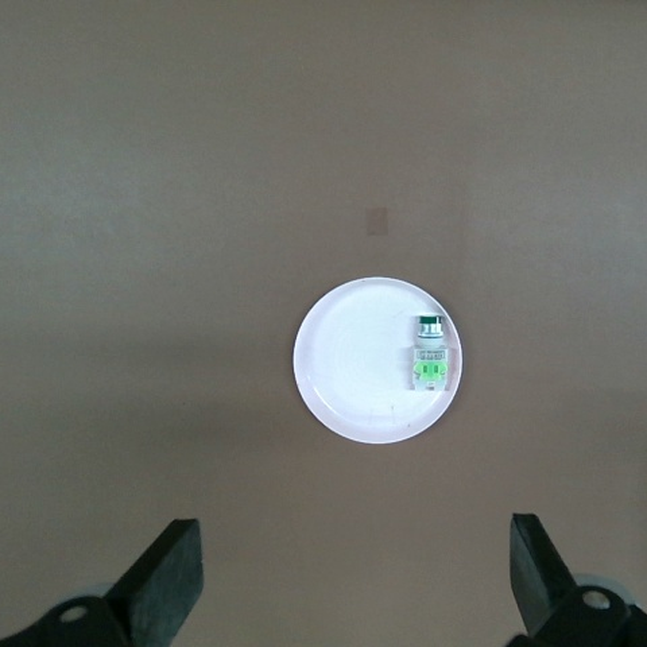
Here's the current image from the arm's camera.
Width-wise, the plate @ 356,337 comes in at 18.4 cm.
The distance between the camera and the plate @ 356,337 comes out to 58.3 cm.
